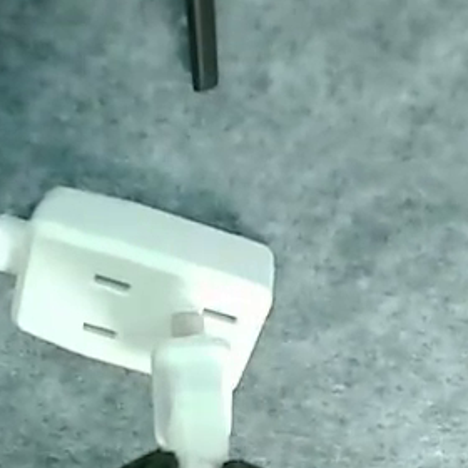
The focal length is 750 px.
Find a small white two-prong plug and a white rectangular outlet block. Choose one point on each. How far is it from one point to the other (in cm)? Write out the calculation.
Small white two-prong plug: pixel (191, 390), depth: about 13.3 cm
White rectangular outlet block: pixel (139, 288), depth: about 14.7 cm
Offset in the image plane: about 2.2 cm
Depth offset = 14.7 - 13.3 = 1.4 cm
Straight-line distance = sqrt(offset in the image plane^2 + depth offset^2) = sqrt(2.2^2 + 1.4^2) = 2.6 cm
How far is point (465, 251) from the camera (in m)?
0.16
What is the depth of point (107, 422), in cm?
19.0
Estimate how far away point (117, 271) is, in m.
0.14
